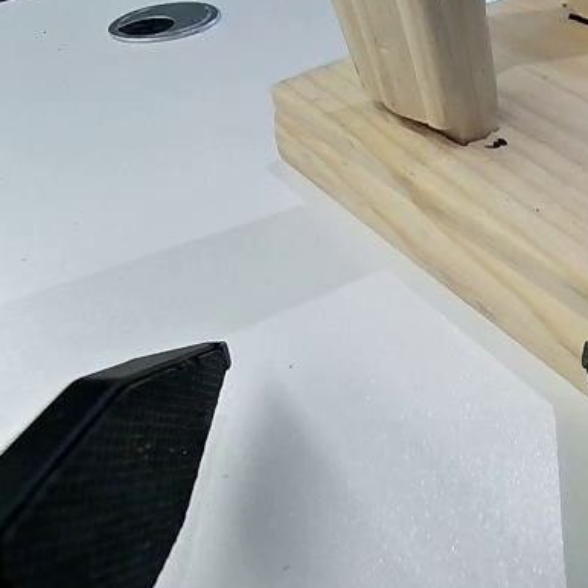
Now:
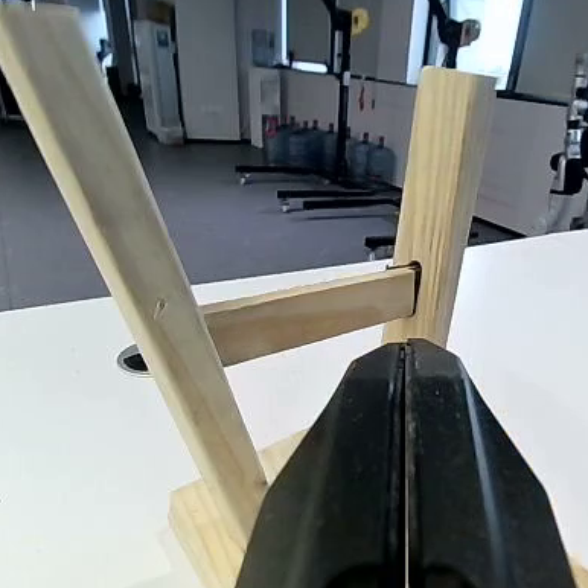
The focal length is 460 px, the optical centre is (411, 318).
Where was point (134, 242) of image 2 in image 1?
moved
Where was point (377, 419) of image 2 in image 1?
on the gripper
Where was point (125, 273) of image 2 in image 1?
moved
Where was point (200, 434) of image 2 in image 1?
moved
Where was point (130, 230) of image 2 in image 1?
moved
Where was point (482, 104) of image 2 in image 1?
out of view
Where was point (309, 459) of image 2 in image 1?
on the gripper
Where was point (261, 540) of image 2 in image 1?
on the gripper
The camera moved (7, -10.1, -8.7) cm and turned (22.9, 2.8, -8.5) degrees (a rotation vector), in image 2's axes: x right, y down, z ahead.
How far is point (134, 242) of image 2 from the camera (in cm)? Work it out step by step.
Match in image 1: it moved, so can't triangulate
Depth: about 11.0 cm
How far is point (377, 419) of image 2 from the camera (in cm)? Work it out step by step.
Match in image 1: it moves with the camera, so can't triangulate
Depth: about 7.1 cm
